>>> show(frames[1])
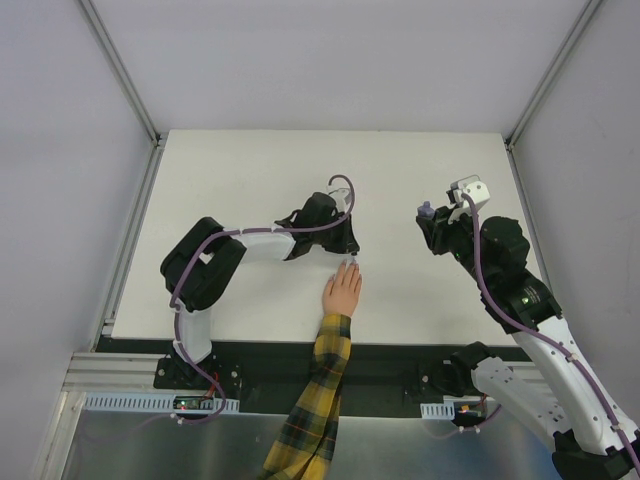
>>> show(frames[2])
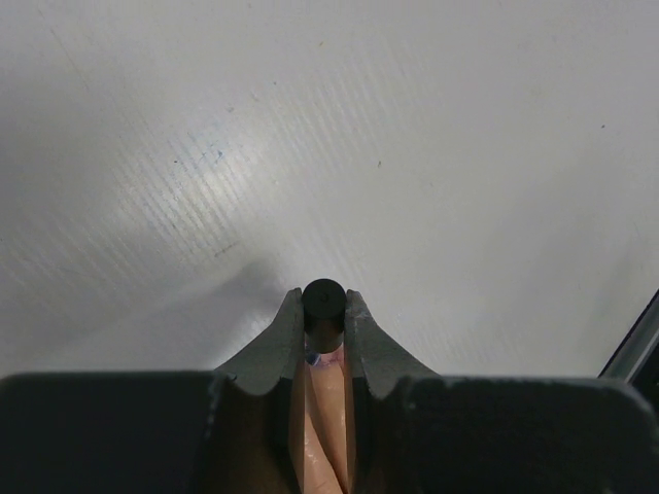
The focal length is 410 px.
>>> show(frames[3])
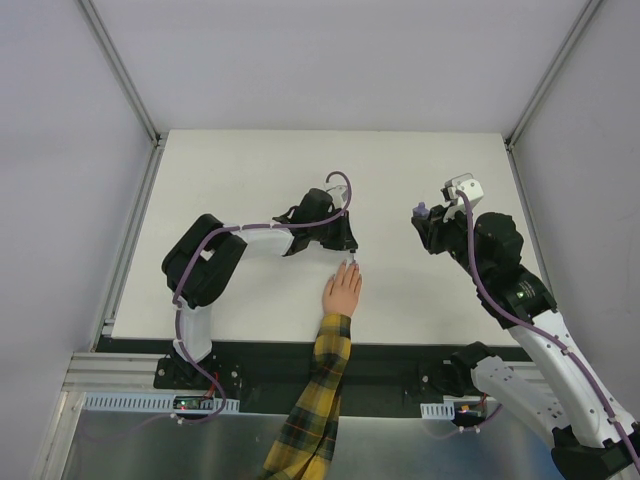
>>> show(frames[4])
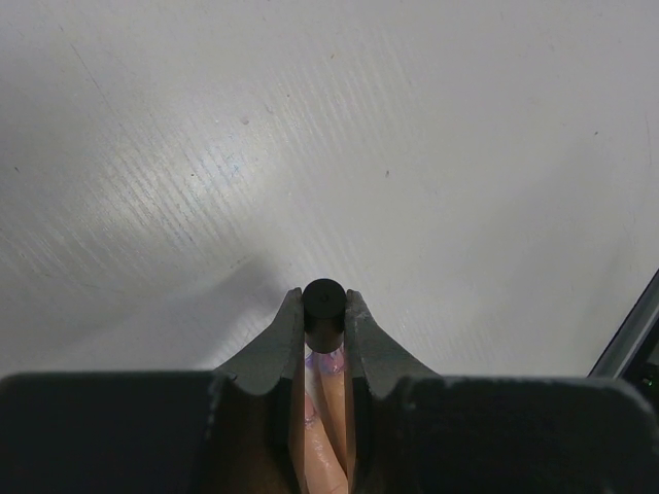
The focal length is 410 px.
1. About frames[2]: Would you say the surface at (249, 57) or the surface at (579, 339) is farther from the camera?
Seen from the camera, of the surface at (249, 57) and the surface at (579, 339) the further one is the surface at (579, 339).
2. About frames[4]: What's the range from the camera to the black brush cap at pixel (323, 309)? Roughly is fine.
Looking through the camera, the black brush cap at pixel (323, 309) is about 0.13 metres away.
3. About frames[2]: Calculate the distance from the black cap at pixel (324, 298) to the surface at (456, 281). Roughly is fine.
From the black cap at pixel (324, 298) to the surface at (456, 281) it is 0.12 metres.
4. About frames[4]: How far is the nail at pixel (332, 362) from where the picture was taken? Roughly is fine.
The camera is separated from the nail at pixel (332, 362) by 0.19 metres.
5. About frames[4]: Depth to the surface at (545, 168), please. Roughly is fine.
From the look of it, the surface at (545, 168) is 0.27 metres from the camera.
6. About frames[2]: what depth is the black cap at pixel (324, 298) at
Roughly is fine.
The z-distance from the camera to the black cap at pixel (324, 298) is 0.13 metres.
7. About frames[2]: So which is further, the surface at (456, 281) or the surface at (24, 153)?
Between the surface at (456, 281) and the surface at (24, 153), the greater distance from the camera belongs to the surface at (456, 281).
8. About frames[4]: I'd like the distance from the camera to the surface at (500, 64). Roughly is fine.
From the lens, the surface at (500, 64) is about 0.24 metres away.
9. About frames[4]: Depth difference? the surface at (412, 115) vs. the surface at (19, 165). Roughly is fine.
Subtracting the depth of the surface at (19, 165) from that of the surface at (412, 115) gives 0.08 metres.
